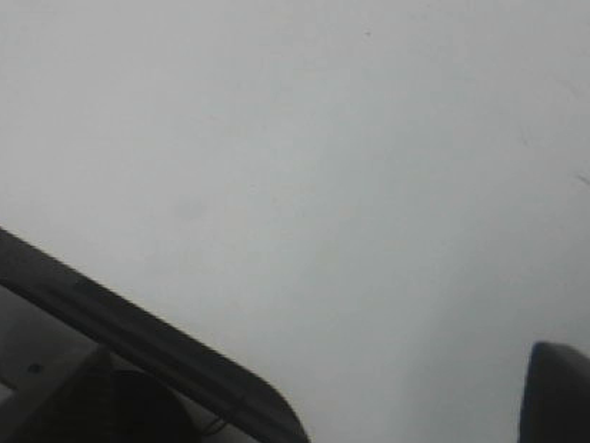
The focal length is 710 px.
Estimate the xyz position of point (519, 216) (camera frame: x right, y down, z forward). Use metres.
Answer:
(0.094, -0.002, 0.295)

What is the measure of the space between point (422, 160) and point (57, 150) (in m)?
0.17

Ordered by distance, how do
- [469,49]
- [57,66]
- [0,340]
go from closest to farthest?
[469,49] → [57,66] → [0,340]

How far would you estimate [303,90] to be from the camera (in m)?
0.32

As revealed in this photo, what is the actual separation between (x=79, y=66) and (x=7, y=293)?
1.920 feet

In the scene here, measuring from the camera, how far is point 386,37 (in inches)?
12.16

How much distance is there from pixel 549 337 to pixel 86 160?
0.22 meters

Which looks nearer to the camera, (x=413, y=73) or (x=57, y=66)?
(x=413, y=73)

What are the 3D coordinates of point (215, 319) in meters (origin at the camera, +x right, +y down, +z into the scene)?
(-0.036, 0.044, 0.321)

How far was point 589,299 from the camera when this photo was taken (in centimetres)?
28.9

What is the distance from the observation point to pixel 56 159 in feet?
1.11

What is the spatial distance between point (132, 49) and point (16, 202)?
0.295 ft

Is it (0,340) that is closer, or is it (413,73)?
(413,73)

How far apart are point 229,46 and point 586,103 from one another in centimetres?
15.6

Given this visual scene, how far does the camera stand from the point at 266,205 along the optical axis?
317 mm

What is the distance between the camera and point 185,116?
32.6 cm

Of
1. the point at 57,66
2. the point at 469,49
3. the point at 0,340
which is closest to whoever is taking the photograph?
the point at 469,49

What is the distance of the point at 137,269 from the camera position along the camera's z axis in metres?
0.33

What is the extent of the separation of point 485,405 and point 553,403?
0.650 ft

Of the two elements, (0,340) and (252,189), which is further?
(0,340)

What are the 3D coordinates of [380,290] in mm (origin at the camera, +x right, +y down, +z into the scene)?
(37, 30, 306)

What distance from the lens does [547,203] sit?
29.4cm

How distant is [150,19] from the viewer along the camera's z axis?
33.1 centimetres
